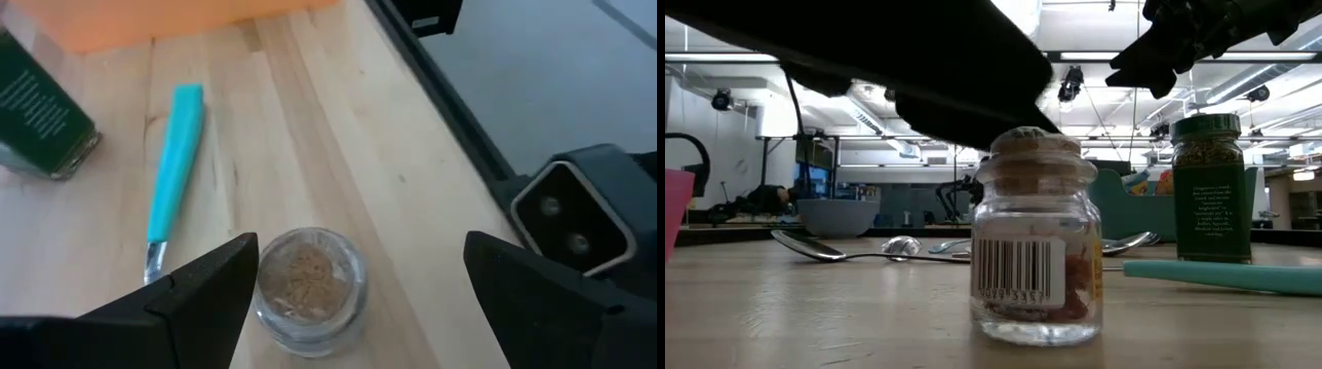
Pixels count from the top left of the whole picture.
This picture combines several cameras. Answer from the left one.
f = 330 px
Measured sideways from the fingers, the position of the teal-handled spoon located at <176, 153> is 9.9 cm left.
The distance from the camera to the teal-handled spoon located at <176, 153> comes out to 18.8 cm.
